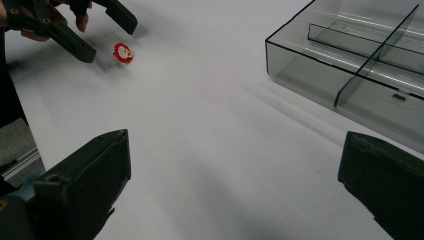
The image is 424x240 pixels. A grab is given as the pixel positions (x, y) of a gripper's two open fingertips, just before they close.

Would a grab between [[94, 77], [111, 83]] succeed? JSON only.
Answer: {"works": false, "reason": "misses"}

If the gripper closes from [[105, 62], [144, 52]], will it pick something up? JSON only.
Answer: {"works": true}

